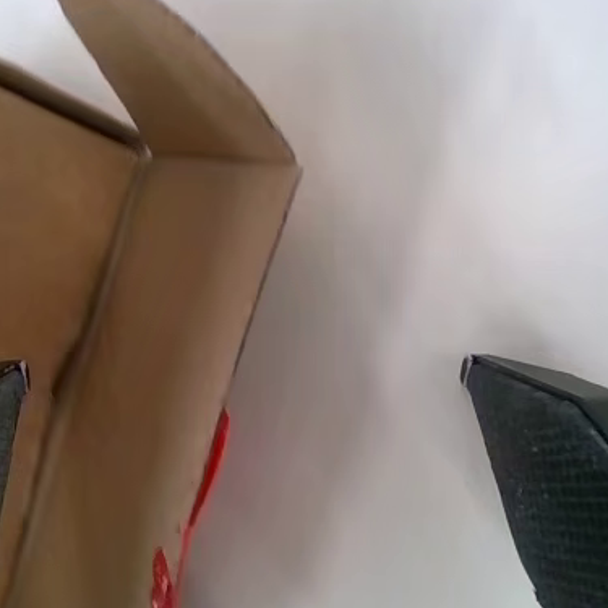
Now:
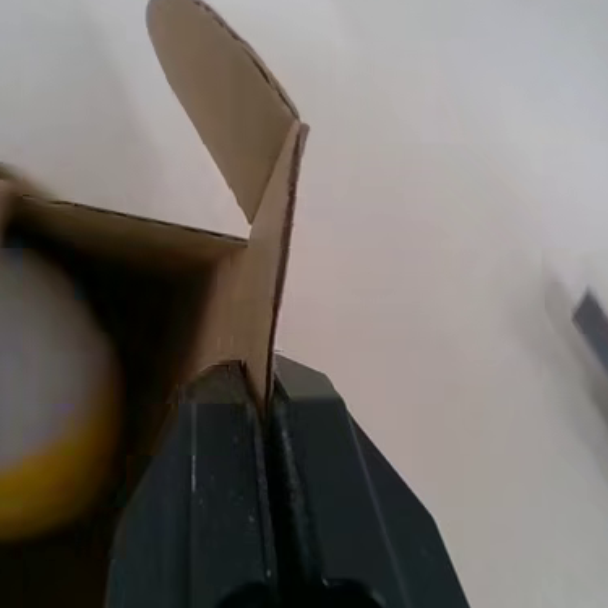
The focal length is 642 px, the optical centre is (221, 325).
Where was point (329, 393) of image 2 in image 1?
on the gripper
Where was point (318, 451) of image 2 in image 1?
on the gripper
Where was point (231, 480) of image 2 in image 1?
on the gripper
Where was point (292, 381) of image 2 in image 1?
on the gripper
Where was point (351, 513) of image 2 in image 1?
on the gripper
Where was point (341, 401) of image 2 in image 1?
on the gripper
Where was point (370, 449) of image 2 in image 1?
on the gripper
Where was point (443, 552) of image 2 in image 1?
on the gripper
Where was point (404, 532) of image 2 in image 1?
on the gripper
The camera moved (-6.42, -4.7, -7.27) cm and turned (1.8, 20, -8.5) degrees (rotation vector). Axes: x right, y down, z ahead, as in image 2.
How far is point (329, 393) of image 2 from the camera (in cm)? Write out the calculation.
In image 1: it moves with the camera, so can't triangulate
Depth by eye ≈ 7.4 cm
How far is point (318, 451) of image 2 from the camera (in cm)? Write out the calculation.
In image 1: it moves with the camera, so can't triangulate
Depth by eye ≈ 6.6 cm
